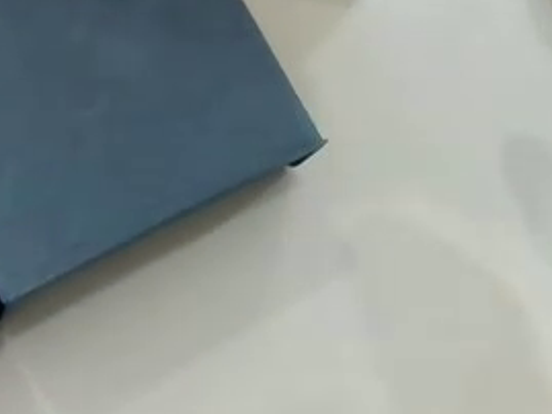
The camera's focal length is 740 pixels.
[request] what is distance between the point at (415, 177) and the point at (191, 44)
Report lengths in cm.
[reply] 19.3cm.
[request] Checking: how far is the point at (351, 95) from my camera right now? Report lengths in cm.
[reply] 56.1cm.
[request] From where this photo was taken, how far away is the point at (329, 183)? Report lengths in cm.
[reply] 51.8cm.
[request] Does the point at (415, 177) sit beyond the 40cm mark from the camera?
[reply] Yes.
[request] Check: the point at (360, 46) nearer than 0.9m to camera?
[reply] Yes.
